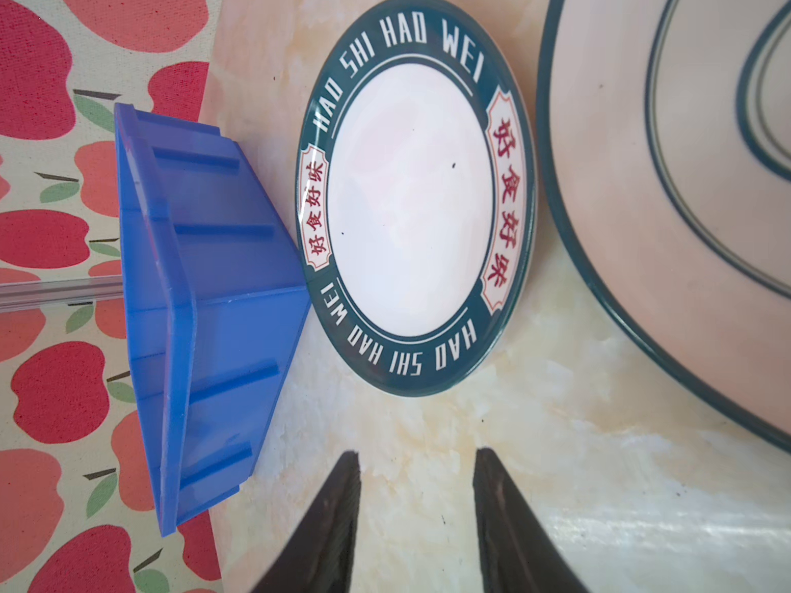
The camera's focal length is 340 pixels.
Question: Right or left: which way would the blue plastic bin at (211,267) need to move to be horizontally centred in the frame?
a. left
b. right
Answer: b. right

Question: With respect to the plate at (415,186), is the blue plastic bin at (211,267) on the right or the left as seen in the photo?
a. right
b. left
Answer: b. left

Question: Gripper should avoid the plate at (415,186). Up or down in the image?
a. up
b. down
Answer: b. down

